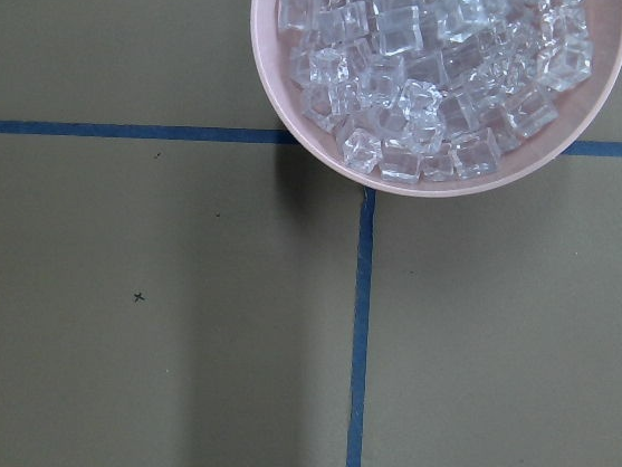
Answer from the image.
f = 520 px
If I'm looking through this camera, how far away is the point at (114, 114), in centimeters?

roughly 39.5 cm

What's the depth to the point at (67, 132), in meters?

roughly 0.398 m

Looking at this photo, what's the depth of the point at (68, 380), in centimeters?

roughly 39.5 cm

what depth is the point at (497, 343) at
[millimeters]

roughly 367 mm

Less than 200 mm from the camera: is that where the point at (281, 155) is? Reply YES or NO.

NO

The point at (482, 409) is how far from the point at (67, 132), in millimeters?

roughly 372 mm

